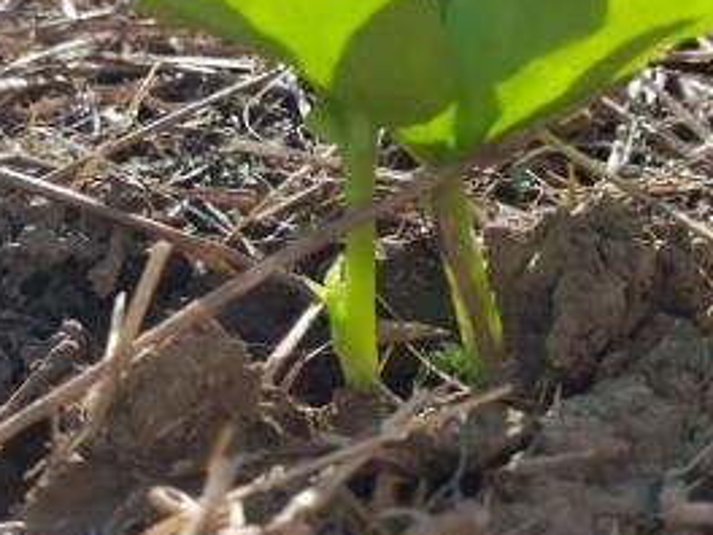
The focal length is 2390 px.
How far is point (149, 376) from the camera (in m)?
0.33
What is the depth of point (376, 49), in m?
0.31
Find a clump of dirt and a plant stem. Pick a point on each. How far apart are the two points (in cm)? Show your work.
Clump of dirt: at (587, 290), depth ~ 34.9 cm
Plant stem: at (357, 266), depth ~ 33.8 cm
Gap across the image ~ 3.4 cm
Depth gap = 34.9 - 33.8 = 1.1 cm
Total distance = sqrt(gap across the image**2 + depth gap**2) = sqrt(3.4**2 + 1.1**2) = 3.6 cm
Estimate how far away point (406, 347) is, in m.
0.37
